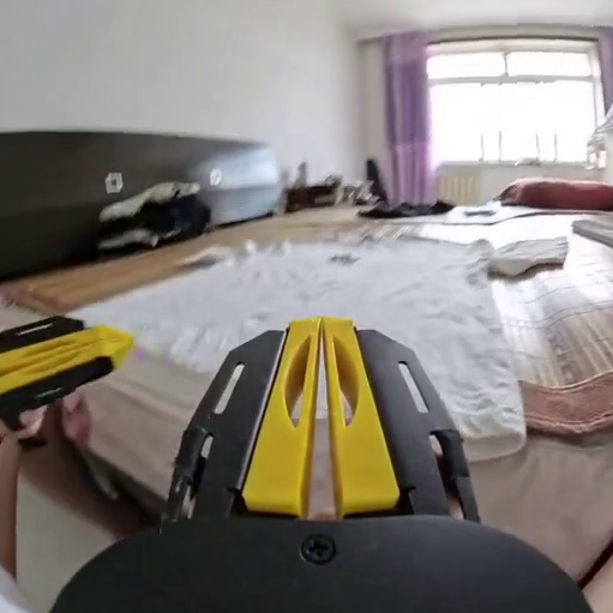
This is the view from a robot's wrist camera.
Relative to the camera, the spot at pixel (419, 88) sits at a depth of 358 cm.
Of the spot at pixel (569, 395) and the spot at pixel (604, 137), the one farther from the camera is the spot at pixel (604, 137).
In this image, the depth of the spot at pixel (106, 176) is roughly 139 cm.
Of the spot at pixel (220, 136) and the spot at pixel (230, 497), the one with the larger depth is the spot at pixel (220, 136).
